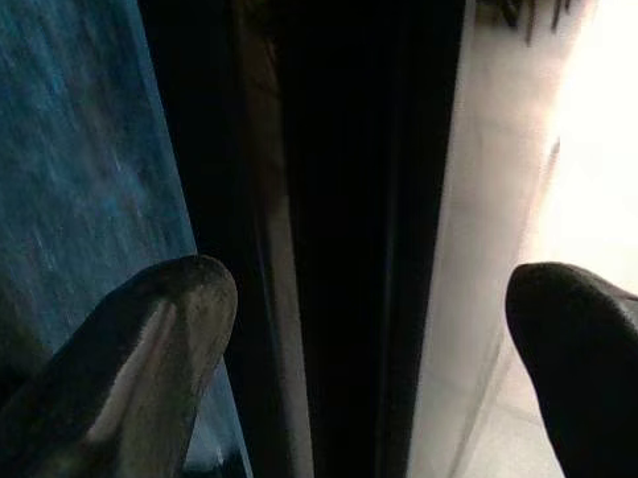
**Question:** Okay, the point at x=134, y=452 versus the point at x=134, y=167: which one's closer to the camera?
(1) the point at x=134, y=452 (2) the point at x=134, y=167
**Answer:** 1

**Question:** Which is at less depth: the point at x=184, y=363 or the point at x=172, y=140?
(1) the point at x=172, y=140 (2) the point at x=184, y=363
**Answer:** 2

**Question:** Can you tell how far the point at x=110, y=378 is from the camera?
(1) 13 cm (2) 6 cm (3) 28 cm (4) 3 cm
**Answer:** 2

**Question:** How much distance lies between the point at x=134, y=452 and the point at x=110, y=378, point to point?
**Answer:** 1 cm

